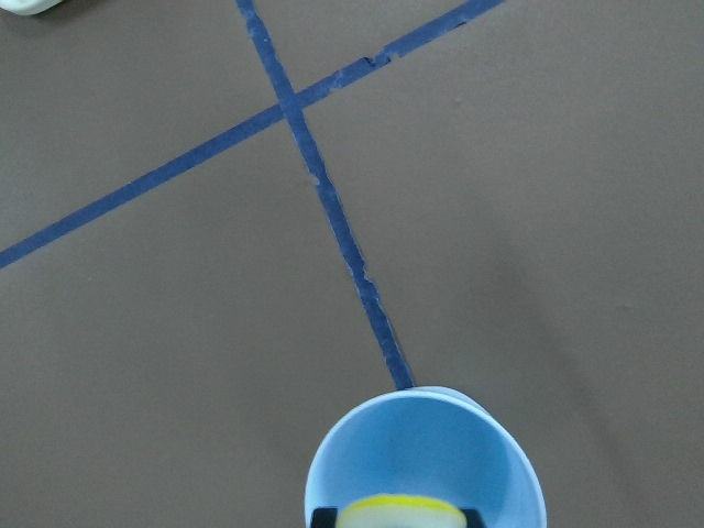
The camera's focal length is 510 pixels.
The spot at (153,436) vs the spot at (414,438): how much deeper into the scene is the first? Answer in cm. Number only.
3.8
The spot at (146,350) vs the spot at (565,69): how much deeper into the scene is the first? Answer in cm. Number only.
3.9
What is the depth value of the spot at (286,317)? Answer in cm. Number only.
26.8
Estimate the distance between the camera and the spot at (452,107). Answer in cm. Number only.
25.7
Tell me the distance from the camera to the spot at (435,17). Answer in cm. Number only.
26.4
